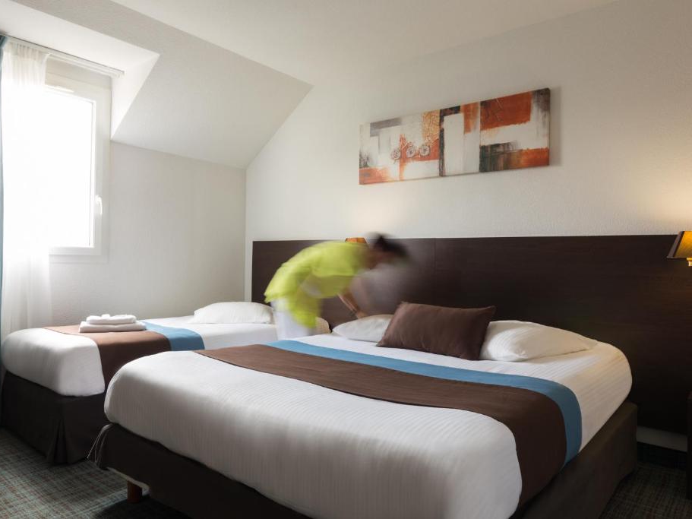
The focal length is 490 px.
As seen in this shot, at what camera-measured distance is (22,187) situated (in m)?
3.35

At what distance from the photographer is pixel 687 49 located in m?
2.65

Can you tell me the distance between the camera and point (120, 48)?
348 cm

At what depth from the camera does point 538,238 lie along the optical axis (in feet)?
10.2

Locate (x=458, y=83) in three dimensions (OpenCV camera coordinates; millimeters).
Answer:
(803, -1253, 3501)

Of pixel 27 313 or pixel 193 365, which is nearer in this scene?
pixel 193 365

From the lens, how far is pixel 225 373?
2.09m

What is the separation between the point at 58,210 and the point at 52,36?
1.24 metres

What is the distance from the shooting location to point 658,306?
269 centimetres

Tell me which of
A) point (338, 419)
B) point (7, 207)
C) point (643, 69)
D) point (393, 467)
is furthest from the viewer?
point (7, 207)

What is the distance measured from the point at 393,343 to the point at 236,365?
1.04 metres

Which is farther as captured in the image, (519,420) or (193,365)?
(193,365)

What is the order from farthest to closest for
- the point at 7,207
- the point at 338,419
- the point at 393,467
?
the point at 7,207 > the point at 338,419 > the point at 393,467

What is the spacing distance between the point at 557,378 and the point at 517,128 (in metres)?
1.77

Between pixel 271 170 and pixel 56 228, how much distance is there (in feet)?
6.34

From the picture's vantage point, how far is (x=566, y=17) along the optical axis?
3.05 meters

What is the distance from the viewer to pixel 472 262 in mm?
3354

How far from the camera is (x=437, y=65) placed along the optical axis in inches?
142

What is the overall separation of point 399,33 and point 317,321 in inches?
84.6

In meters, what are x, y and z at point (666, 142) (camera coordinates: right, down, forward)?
(1.79, -0.65, 2.74)

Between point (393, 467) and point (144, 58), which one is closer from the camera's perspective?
point (393, 467)

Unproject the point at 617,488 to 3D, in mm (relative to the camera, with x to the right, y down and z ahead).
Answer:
(1349, 1135, 2433)

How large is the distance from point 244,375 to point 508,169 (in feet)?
7.20
